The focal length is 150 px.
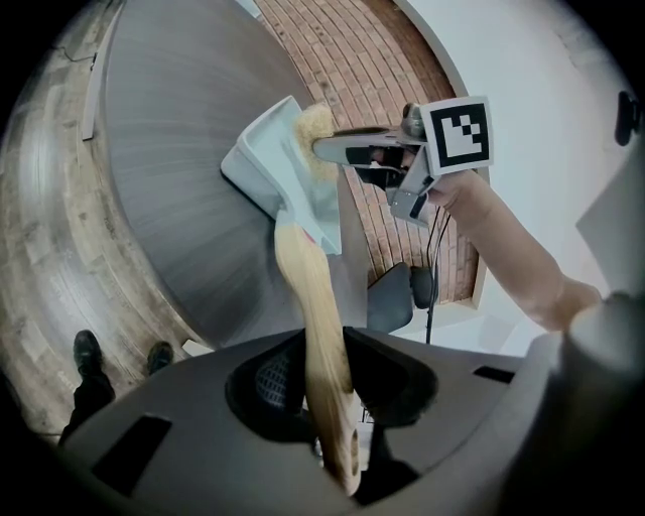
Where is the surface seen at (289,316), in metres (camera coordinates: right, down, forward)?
(-0.031, 0.055, 0.130)

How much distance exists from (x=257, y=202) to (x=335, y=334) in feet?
0.37

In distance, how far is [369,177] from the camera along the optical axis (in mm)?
200

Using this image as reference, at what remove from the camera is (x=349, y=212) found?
53.1 centimetres

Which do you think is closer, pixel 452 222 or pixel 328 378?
pixel 328 378

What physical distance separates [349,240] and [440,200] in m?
0.28

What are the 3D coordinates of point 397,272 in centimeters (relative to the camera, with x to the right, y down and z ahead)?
(37.5, 8.6, 73.8)

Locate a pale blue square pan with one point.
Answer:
(265, 166)

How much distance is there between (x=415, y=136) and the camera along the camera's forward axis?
108 millimetres

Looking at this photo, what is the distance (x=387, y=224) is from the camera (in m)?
0.78

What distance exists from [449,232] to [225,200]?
1003 mm

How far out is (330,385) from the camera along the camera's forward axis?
0.07 meters

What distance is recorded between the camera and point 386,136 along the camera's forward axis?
12.7cm

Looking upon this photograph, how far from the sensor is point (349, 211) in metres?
0.54

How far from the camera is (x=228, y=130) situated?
9.9 centimetres

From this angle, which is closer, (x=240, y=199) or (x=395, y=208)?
(x=240, y=199)

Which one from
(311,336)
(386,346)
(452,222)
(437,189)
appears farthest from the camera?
(452,222)
